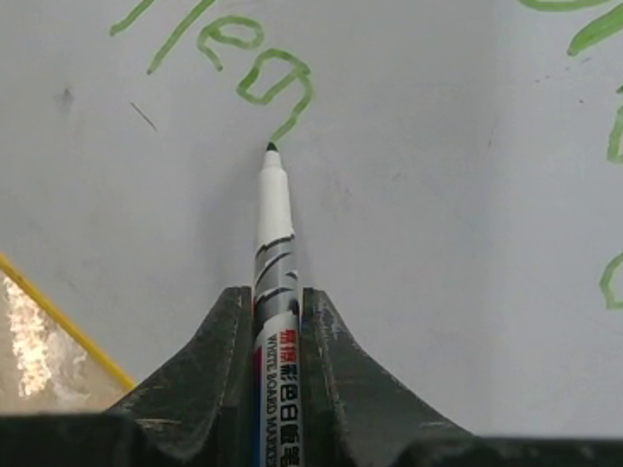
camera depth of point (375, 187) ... 178 mm
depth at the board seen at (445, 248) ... 180 mm
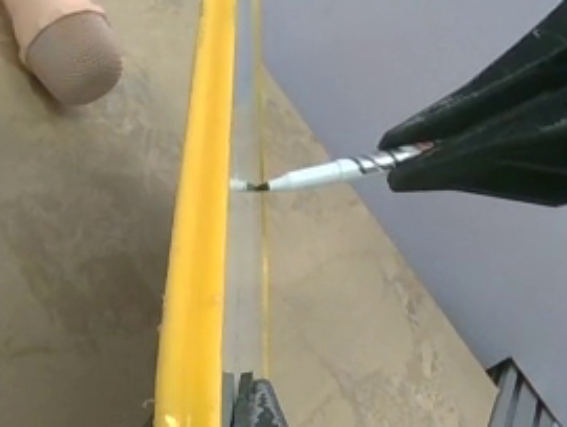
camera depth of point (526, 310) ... 719 mm
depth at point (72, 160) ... 417 mm
